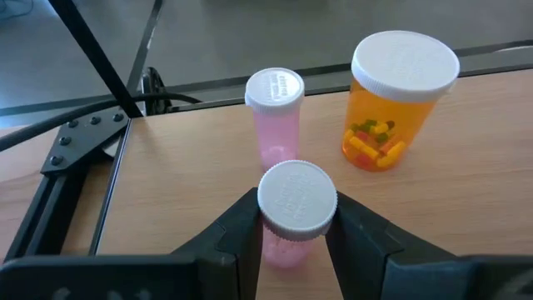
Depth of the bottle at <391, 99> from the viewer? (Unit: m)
0.114m
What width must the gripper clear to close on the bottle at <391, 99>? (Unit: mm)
44mm
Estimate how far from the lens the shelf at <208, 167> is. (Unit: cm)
17.5cm
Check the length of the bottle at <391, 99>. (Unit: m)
0.075m
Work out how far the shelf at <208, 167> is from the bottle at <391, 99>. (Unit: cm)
11.5cm
